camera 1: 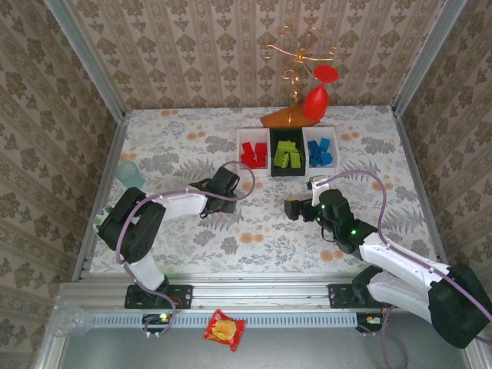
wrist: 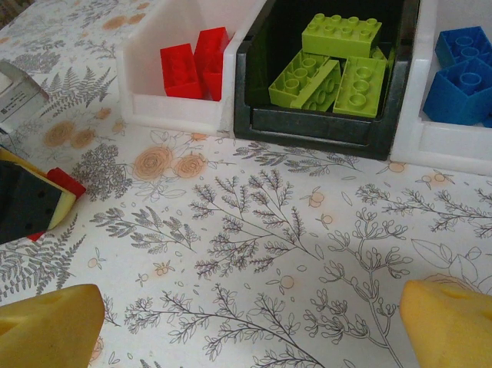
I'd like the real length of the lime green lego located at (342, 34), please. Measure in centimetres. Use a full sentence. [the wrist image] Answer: The object referred to as the lime green lego located at (342, 34) is roughly 6 cm long.
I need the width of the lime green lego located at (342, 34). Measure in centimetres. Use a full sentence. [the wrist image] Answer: Side to side, the width of the lime green lego located at (342, 34) is about 4 cm.
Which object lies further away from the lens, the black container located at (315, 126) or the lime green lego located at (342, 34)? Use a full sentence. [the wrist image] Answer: Ranking the black container located at (315, 126) and the lime green lego located at (342, 34) by depth, the farther comes out as the lime green lego.
